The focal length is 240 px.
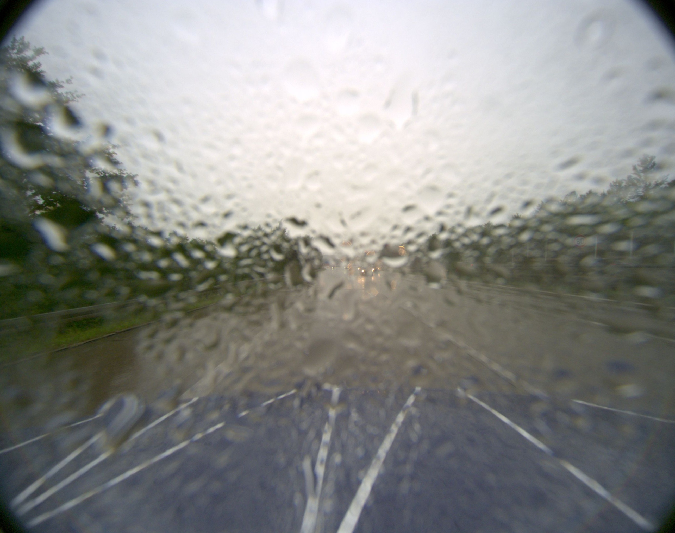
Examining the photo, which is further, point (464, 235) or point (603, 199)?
point (464, 235)

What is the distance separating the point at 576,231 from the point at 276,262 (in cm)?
4553

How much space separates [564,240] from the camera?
3826 cm

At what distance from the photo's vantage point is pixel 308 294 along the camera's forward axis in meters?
13.8

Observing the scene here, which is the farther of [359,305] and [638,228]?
[638,228]

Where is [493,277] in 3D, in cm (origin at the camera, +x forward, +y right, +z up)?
(1859, 1209, -67)

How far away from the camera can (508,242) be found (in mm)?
51009

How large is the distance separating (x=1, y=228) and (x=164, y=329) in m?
5.71

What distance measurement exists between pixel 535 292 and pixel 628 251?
32419mm

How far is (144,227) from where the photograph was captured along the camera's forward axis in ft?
220

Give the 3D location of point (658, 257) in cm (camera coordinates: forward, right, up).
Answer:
(2683, 3618, 136)

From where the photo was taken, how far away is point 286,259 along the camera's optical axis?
42410 mm

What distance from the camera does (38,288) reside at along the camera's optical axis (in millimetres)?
8113

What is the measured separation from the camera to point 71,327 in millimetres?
5376

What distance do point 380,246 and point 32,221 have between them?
240 ft

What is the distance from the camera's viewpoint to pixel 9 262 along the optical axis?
23.0ft

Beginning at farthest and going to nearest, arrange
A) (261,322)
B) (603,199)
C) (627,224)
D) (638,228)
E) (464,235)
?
(464,235) > (603,199) > (627,224) > (638,228) > (261,322)

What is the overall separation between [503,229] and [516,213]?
7.43 m

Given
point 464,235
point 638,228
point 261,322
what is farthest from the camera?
point 464,235

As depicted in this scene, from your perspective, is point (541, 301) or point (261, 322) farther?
point (541, 301)

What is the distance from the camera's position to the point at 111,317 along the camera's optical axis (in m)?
6.33

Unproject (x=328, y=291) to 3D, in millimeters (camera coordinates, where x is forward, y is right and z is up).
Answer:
(14950, -665, -1424)

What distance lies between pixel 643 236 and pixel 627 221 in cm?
772
